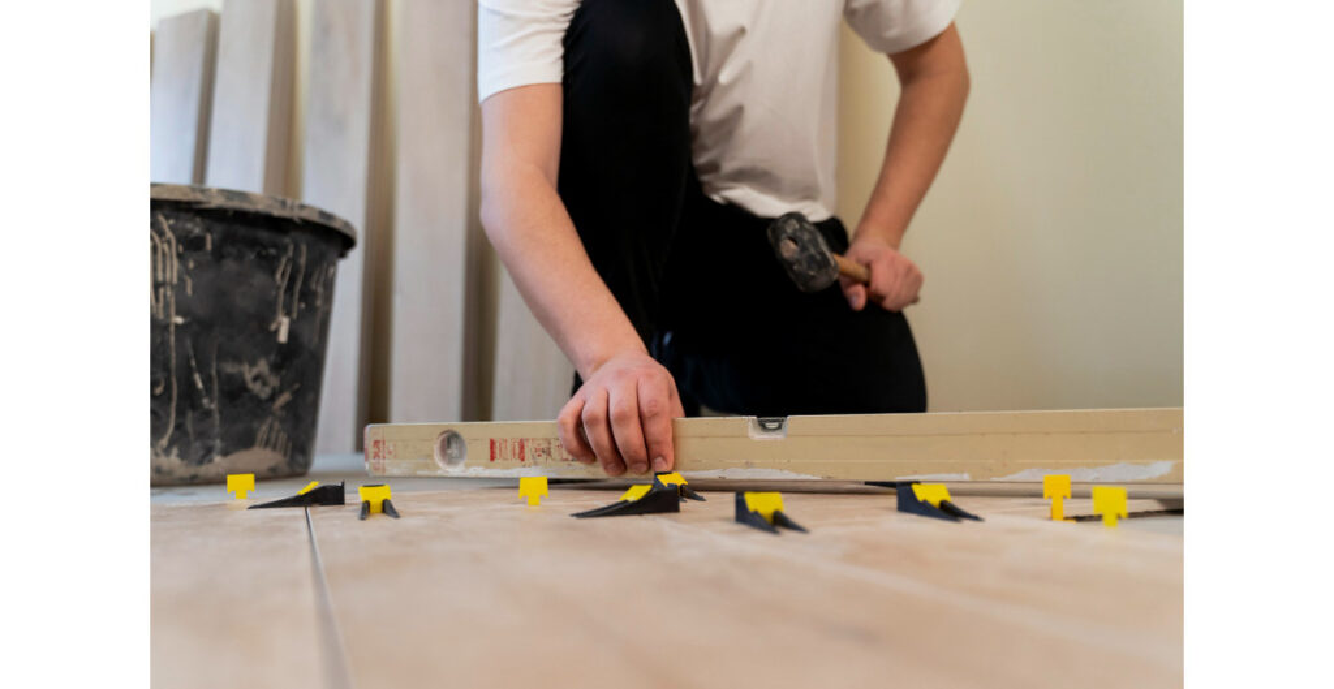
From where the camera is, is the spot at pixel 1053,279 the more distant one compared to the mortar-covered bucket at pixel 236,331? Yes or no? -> Yes.
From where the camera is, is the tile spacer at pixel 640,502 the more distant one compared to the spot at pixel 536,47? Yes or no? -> No.
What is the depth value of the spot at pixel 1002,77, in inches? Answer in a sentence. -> The spot at pixel 1002,77 appears at a camera distance of 53.5in.
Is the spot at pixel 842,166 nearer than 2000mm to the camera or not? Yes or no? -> Yes.
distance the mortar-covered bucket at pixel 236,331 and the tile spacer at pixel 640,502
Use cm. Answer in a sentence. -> In the real scene, the mortar-covered bucket at pixel 236,331 and the tile spacer at pixel 640,502 are separated by 70.7cm, point to point.
